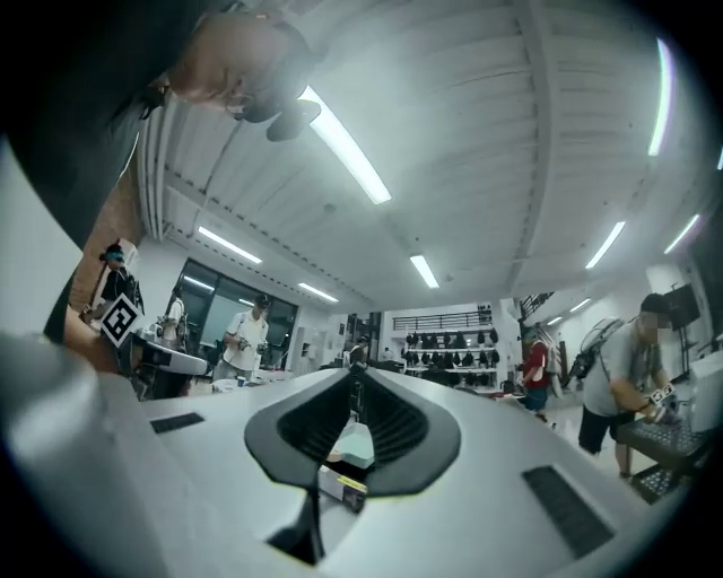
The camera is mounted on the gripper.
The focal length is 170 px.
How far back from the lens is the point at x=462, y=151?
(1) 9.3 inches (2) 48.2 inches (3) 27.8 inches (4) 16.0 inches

(2)

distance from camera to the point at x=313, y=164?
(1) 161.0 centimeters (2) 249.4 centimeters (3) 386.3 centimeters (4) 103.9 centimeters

(1)

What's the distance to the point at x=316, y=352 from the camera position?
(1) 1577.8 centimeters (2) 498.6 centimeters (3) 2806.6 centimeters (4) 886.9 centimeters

(2)

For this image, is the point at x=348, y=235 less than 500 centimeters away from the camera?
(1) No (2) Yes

(2)

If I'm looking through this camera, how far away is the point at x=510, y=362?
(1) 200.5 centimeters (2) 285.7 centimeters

(2)

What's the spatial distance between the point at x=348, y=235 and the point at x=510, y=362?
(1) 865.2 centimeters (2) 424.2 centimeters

(2)

